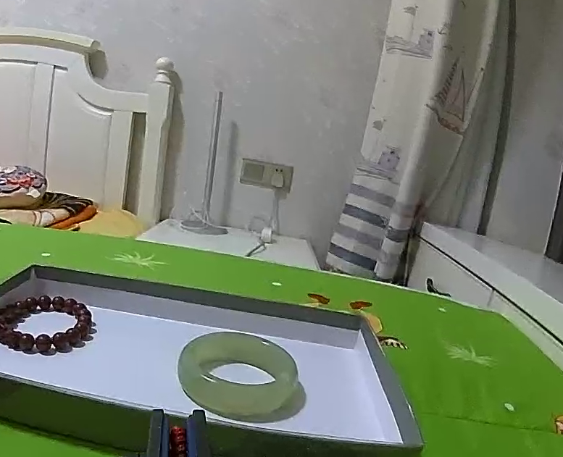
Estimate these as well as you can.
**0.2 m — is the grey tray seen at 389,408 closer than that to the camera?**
no

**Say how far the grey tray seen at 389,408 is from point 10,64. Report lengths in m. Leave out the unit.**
1.72

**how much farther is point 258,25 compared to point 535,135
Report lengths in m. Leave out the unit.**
0.41

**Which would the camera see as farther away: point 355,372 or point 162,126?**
point 162,126

